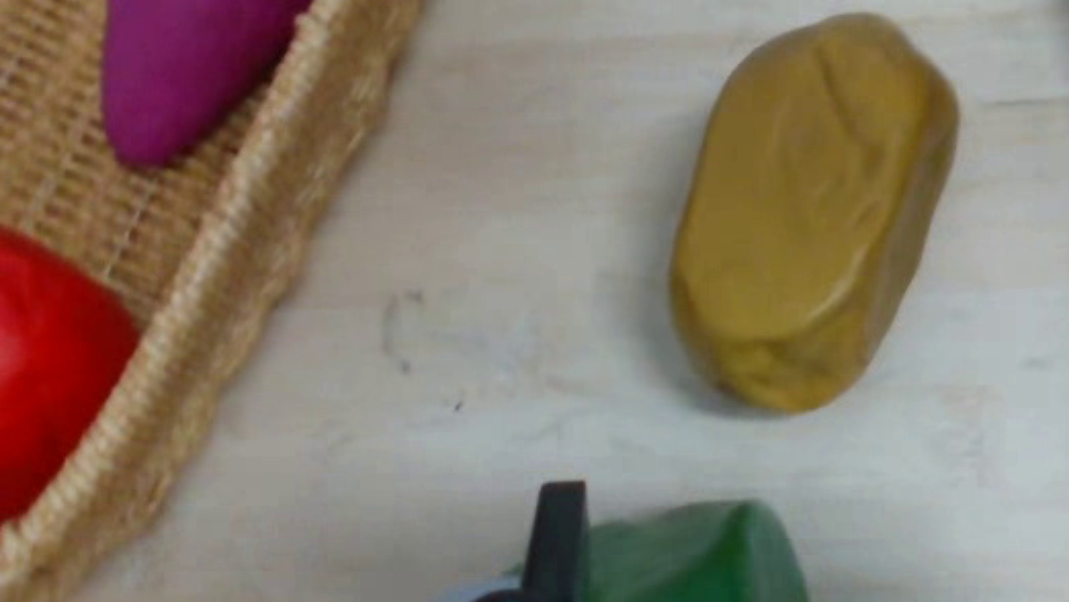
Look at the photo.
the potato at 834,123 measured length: 4 in.
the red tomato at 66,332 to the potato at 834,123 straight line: 7 in.
